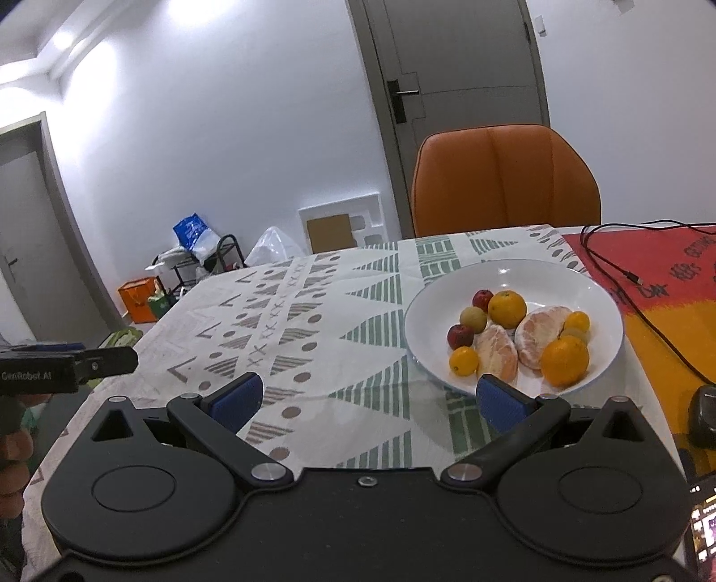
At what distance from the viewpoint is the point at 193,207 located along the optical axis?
184.9 cm

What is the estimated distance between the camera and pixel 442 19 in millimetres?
1173

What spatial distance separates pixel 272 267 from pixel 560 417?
0.576 metres

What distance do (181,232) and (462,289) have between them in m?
1.844

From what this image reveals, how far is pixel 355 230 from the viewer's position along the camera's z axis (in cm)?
178.6

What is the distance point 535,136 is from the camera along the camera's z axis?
0.682m

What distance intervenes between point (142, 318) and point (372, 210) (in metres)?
1.956

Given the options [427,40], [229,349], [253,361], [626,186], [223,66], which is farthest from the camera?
[223,66]

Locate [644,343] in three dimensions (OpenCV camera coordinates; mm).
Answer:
(273, 47, 244)

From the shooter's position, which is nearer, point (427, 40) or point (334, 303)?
point (334, 303)

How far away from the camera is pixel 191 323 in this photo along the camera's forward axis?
481 millimetres

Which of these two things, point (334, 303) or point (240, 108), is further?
point (240, 108)

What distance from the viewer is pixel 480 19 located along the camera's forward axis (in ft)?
3.734

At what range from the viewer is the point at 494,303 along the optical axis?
0.998ft

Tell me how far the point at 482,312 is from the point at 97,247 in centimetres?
291.0

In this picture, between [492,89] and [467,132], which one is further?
[492,89]

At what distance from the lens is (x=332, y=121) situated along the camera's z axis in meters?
1.523

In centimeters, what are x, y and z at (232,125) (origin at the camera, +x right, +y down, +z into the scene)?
(-75.2, -94.7, 157.2)

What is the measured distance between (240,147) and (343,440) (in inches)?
71.42

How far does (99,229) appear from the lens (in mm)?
2014

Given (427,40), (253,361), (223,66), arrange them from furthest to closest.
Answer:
(223,66), (427,40), (253,361)

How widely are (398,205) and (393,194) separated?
6.7cm

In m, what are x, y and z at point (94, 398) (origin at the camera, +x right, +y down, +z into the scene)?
(-0.399, 0.149, 0.348)
